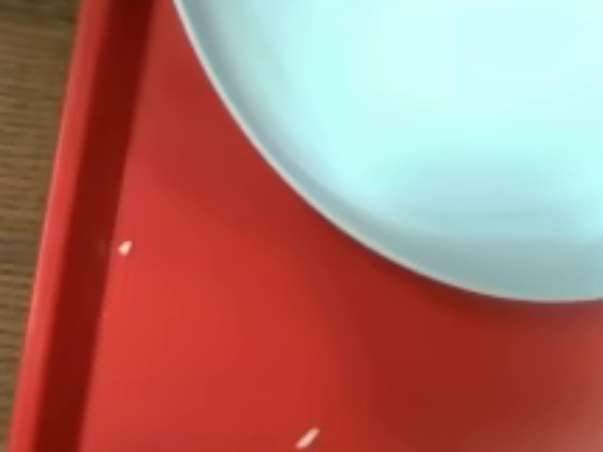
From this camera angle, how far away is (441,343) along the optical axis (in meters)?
0.220

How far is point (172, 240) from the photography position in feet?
0.664

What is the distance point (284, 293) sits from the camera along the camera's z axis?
0.209 m

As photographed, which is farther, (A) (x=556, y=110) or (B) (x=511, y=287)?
(A) (x=556, y=110)

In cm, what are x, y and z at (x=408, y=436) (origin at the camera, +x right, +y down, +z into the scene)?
(2.6, 5.1, 21.7)

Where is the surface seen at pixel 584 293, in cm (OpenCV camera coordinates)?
(6.5, 1.6, 20.9)

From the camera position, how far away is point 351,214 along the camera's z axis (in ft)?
0.658

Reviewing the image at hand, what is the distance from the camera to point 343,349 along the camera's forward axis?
213 mm

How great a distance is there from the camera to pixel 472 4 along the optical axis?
0.223 m

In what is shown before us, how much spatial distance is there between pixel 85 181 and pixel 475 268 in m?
0.088

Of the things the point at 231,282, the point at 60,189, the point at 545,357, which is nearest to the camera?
the point at 60,189

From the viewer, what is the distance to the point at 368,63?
21.4 centimetres

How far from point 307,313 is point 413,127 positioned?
0.050 m

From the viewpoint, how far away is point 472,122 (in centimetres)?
22.2

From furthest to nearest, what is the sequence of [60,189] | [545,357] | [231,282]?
1. [545,357]
2. [231,282]
3. [60,189]

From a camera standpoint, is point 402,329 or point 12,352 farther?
point 402,329

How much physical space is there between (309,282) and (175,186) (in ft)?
0.123

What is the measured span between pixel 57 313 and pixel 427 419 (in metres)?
0.092

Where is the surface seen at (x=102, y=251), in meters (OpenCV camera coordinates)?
(-0.043, 0.006, 0.197)

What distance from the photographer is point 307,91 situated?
0.687 feet

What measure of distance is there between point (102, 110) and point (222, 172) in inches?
1.18

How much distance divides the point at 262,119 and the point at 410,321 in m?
0.060
